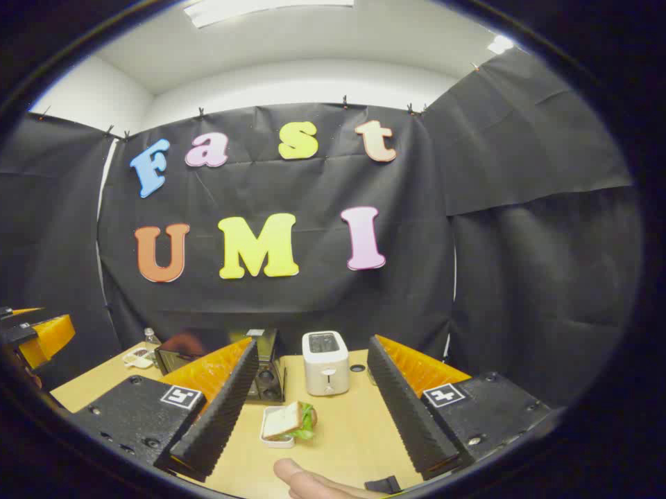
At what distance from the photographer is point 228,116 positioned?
2.867 feet

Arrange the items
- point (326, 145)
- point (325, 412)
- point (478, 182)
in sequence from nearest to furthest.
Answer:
point (325, 412) → point (478, 182) → point (326, 145)

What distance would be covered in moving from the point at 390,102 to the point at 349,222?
0.88m

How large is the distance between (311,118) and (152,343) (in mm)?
1280

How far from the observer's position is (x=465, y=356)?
0.79 metres

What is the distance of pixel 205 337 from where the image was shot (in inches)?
22.61

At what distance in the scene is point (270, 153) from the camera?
0.92m

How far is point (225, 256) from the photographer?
88.4cm

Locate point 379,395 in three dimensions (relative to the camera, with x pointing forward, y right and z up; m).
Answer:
(0.514, 0.154, -0.481)

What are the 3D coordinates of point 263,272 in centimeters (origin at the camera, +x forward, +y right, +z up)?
(90.9, -29.2, -10.9)

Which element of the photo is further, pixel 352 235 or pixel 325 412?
pixel 352 235

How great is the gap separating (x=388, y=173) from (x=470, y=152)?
0.41 m

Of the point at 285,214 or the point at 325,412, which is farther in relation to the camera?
the point at 285,214

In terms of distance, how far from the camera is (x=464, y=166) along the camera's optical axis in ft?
2.57

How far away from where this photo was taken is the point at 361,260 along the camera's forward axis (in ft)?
3.09

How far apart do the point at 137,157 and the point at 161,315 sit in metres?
0.95

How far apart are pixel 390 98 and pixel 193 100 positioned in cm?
119.9

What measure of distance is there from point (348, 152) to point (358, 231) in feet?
1.39

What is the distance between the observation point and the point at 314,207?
3.094ft

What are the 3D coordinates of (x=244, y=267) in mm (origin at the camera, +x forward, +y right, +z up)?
(901, -379, -90)

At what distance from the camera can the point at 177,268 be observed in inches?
32.30

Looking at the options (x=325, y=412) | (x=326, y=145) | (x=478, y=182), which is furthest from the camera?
(x=326, y=145)

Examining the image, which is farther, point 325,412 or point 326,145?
point 326,145
